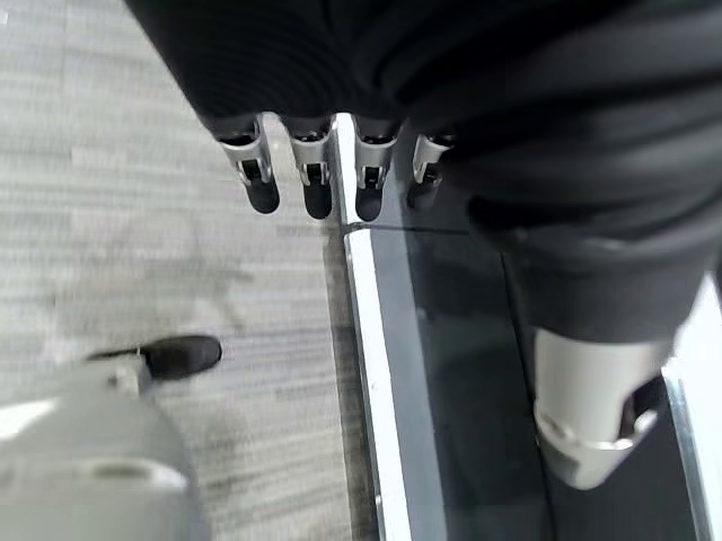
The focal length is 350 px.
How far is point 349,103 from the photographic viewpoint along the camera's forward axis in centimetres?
7.5

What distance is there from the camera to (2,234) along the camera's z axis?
19.67 inches

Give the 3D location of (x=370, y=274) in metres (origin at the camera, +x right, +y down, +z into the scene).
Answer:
(0.003, -0.026, 0.559)

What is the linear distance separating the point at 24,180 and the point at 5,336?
0.23 meters

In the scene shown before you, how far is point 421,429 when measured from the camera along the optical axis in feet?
1.81

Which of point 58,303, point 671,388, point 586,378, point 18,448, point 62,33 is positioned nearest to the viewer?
point 586,378

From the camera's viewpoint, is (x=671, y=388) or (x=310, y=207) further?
(x=671, y=388)

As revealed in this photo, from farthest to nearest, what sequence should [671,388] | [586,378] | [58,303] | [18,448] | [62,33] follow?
1. [62,33]
2. [58,303]
3. [671,388]
4. [18,448]
5. [586,378]

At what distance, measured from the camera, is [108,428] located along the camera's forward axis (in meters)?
0.18

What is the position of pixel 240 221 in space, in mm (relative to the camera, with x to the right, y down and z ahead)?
(-231, -125, 638)

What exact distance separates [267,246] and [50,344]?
0.35 meters

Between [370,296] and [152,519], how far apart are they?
0.43 meters

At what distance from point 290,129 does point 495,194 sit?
0.278 feet

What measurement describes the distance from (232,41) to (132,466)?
0.583 ft

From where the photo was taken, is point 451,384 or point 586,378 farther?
point 451,384

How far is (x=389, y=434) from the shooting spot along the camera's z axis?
0.53 m

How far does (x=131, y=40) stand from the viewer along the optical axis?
24.41 inches

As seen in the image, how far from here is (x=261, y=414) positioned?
1.977 feet

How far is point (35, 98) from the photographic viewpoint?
54.5 cm

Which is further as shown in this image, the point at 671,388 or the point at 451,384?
the point at 451,384

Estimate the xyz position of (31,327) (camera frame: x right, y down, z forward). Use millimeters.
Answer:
(-480, 53, 500)

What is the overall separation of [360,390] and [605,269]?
2.152ft

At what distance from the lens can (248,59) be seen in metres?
0.06
